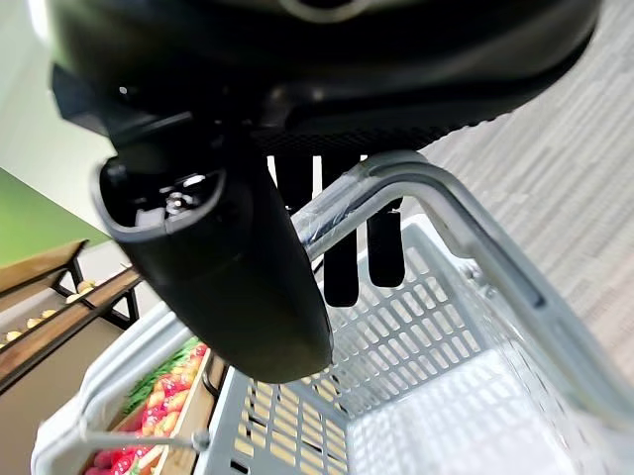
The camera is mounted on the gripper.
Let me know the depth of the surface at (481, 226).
0.092 m.
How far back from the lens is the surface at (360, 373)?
Close to 0.373 m.
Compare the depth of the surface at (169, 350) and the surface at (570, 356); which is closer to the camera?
Going with the surface at (570, 356).
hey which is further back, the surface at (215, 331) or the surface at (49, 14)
The surface at (215, 331), it's more distant.
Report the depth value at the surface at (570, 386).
Looks like 0.091 m.
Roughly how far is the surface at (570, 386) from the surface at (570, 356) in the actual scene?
Estimated: 0.011 m.
